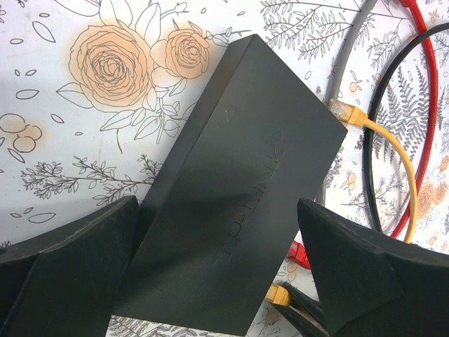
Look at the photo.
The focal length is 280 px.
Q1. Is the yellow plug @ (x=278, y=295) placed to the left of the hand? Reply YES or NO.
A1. NO

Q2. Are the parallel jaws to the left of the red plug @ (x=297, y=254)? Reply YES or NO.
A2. YES

